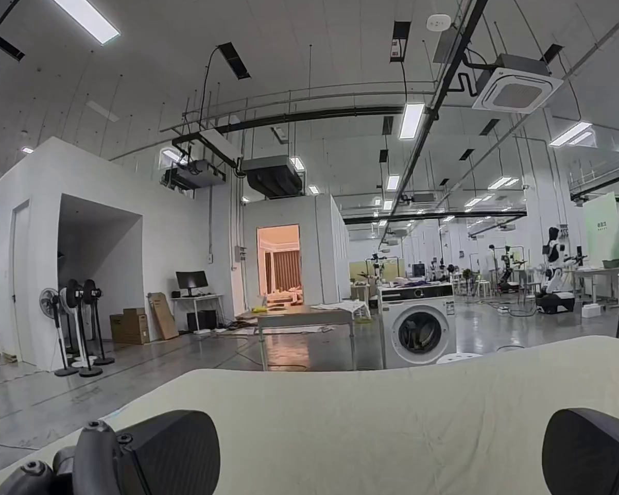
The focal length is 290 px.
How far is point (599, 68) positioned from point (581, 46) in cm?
122.1

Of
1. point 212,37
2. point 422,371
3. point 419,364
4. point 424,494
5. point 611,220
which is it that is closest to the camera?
point 424,494

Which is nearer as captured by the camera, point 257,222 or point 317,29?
point 317,29

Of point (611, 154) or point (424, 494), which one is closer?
point (424, 494)

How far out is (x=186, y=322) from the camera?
19.594ft

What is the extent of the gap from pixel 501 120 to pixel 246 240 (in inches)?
315.92

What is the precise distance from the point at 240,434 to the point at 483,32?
6.38m

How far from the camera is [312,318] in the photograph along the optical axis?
2.17 metres

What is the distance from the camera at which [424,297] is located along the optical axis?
2108 millimetres

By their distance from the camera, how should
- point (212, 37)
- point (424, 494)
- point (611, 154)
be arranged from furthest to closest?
point (611, 154) → point (212, 37) → point (424, 494)

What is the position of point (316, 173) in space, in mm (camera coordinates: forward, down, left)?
(9939, -2536, -197)

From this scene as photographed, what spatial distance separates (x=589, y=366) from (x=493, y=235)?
28.579 ft

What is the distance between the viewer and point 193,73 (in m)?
5.48

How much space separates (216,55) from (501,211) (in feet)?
28.32

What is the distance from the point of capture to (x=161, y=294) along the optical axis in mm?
5420

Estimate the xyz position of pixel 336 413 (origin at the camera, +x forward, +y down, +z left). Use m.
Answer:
(0.746, 0.472, -0.056)

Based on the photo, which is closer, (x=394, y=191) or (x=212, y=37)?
(x=212, y=37)

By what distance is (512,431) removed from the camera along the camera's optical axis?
45.0 cm

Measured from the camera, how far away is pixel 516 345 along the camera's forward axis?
101.25 inches

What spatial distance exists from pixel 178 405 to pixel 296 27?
5.71m

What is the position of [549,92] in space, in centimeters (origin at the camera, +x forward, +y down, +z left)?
(267.5, -225.6, -308.3)

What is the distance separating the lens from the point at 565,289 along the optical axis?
3.85 metres

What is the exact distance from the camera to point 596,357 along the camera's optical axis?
0.65m
